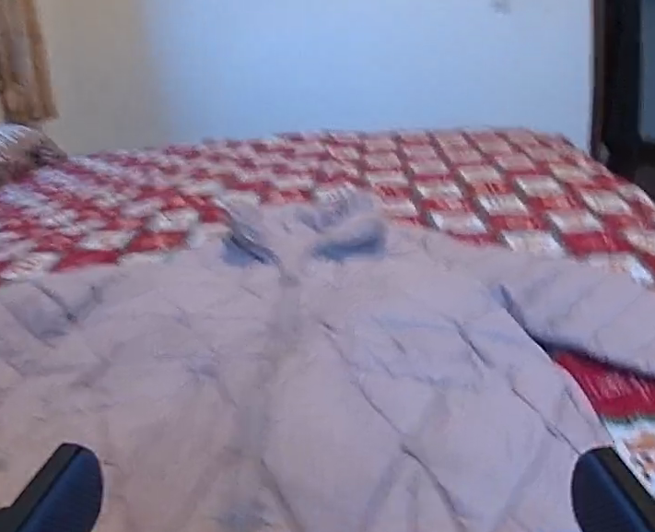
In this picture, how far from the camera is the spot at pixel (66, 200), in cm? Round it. 119
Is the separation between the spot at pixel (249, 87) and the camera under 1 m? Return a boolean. False
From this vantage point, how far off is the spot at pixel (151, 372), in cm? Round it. 47
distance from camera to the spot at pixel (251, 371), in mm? 460
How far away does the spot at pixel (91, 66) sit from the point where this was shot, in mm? 2326
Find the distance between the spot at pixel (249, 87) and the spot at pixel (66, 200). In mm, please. 1377
